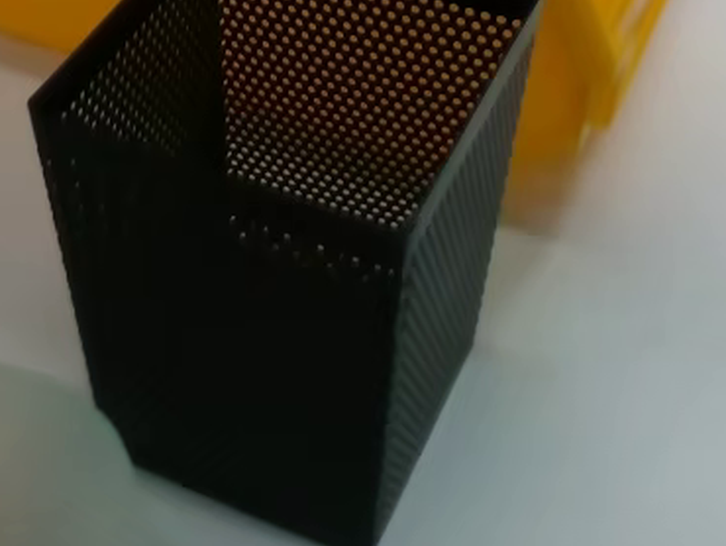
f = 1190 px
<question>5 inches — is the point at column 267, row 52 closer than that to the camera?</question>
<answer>No</answer>
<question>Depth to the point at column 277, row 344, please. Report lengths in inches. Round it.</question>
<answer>9 inches</answer>
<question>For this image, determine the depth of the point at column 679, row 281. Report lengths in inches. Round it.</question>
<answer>13 inches</answer>
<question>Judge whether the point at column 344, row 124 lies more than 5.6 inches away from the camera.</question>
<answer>Yes</answer>
